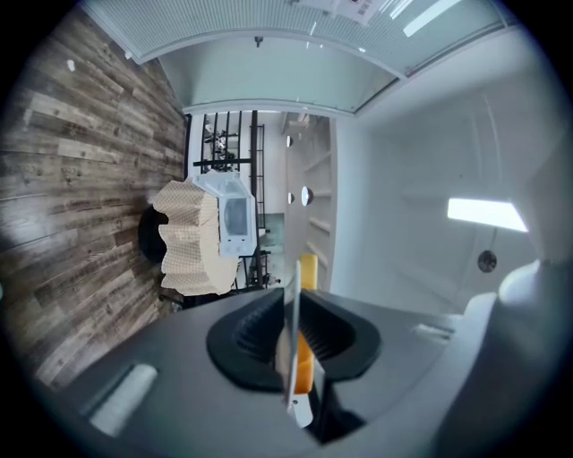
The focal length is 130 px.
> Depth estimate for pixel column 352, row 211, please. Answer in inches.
Roughly 76.5 in.
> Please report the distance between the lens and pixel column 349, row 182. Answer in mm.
Roughly 1841 mm.
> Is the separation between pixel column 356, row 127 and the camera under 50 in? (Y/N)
N.
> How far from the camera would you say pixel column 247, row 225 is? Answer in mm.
Roughly 959 mm.
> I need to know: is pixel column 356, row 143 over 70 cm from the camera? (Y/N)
Y.
